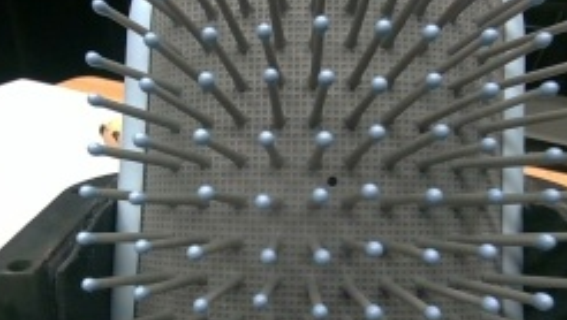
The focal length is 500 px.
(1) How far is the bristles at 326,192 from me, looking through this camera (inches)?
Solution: 3.2 in
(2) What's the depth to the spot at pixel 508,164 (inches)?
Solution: 3.0 in
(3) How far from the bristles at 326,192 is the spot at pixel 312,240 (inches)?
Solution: 0.3 in
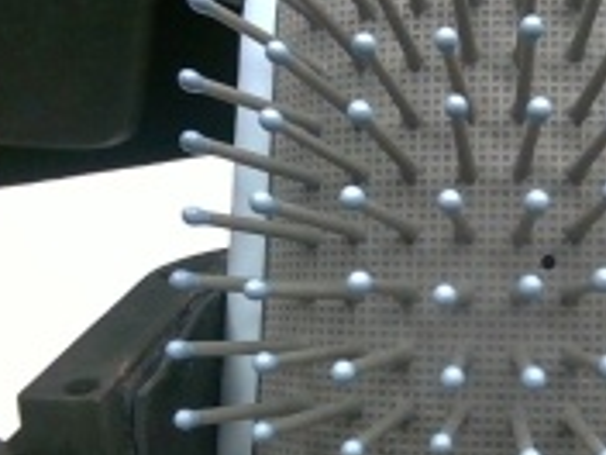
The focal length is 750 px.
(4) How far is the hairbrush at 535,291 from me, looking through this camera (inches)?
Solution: 3.1 in
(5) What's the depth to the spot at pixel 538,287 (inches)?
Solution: 3.1 in
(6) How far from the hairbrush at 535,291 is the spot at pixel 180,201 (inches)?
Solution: 16.1 in
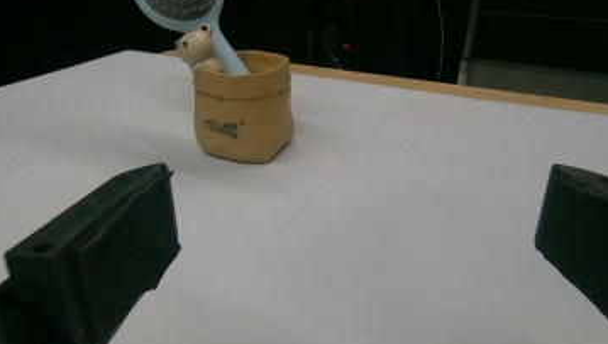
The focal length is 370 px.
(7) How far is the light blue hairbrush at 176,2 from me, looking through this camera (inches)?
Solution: 11.5 in
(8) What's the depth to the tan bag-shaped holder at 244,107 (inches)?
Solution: 11.1 in
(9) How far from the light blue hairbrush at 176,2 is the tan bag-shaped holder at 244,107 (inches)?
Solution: 4.0 in
